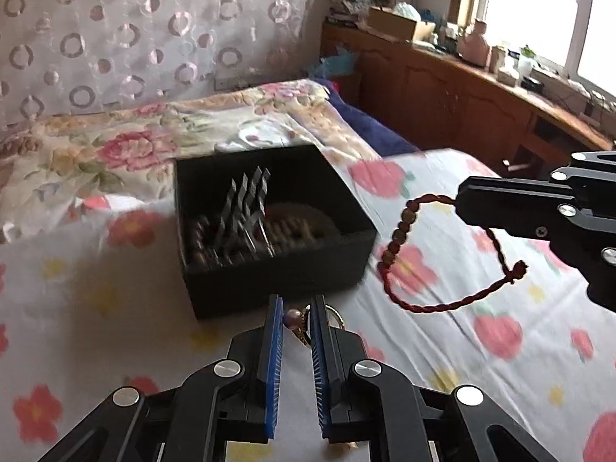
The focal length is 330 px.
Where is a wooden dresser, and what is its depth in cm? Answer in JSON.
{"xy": [438, 101], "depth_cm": 139.2}
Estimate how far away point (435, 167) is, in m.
0.399
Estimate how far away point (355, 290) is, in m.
0.244
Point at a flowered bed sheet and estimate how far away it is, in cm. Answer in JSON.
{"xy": [58, 167], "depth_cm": 78.3}
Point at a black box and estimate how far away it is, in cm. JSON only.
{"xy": [301, 174], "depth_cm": 29.9}
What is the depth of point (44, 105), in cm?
138.5
